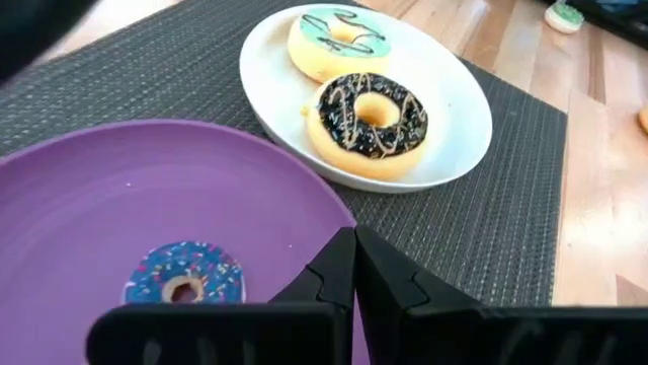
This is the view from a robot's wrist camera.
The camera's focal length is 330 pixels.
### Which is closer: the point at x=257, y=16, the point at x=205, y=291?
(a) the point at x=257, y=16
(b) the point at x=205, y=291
(b)

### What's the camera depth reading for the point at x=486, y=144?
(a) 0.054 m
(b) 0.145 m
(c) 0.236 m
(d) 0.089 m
(c)

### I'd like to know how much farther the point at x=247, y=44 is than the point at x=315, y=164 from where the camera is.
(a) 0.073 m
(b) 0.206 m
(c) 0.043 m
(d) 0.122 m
(c)

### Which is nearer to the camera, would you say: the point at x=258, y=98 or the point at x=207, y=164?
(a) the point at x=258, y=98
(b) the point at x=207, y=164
(b)

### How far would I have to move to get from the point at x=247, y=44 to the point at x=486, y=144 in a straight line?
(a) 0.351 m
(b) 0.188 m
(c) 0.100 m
(b)

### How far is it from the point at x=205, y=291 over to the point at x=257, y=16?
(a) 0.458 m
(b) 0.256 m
(b)

